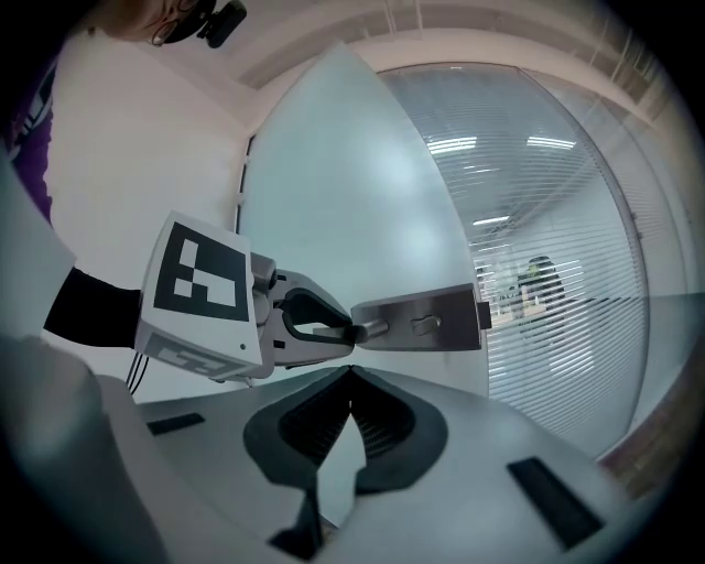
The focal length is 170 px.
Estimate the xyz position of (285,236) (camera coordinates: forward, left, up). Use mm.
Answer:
(667, 283, 208)

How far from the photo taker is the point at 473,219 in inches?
16.91

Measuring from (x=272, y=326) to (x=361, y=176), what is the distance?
2.152 ft

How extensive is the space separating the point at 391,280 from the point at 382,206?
0.263 metres

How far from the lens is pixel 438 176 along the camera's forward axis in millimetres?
466

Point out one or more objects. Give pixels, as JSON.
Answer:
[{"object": "plate", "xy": [425, 321]}]

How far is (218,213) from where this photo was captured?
2.320 ft

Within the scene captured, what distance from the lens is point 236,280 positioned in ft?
0.279

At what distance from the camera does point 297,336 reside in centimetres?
13.6

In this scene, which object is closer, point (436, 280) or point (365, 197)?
point (436, 280)

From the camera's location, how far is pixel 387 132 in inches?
21.64

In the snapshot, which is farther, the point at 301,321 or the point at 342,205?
the point at 342,205

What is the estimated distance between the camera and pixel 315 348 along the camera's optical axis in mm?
142

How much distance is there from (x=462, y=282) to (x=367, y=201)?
419 millimetres

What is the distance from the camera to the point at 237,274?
87 millimetres

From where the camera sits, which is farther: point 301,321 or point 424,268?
point 424,268

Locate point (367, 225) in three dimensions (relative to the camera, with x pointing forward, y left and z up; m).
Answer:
(0.555, -0.052, 0.207)

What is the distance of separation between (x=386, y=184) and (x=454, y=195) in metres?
0.241
